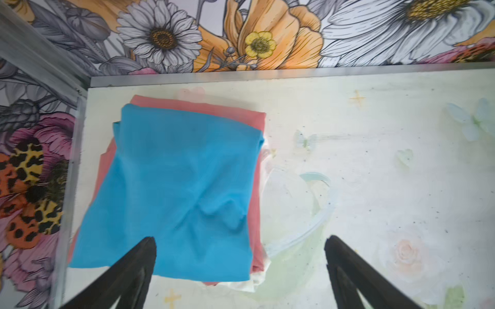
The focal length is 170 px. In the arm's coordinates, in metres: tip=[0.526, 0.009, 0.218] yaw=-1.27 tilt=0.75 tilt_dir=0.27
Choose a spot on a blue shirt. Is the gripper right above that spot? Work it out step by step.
Blue shirt: at (176, 187)
Going straight down, the gripper lands at: (236, 224)
Error right in the picture: about -0.069 m
Error up in the picture: about 0.039 m
Picture right, in the arm's axes = (cos(yaw), sin(yaw)) = (cos(-1.27), sin(-1.27)) = (0.296, -0.955)
Picture up, in the arm's axes = (-sin(yaw), cos(yaw)) = (0.955, 0.296)
Move = error right * picture right + error up * picture up = -0.069 * (0.296, -0.955) + 0.039 * (0.955, 0.296) = (0.017, 0.077) m
New position = tip + move = (0.526, 0.009) + (0.017, 0.077) = (0.543, 0.086) m
Distance to move = sqrt(0.017^2 + 0.077^2) = 0.079 m
Lined up (within 0.02 m)? 0.079 >= 0.02, so no
